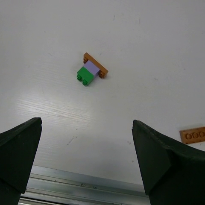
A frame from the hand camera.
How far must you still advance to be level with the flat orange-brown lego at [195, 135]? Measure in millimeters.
103 mm
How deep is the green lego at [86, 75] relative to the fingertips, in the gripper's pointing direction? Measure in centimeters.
18.6 cm
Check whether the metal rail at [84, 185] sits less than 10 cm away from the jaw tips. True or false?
False
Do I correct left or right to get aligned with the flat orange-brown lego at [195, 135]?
Right
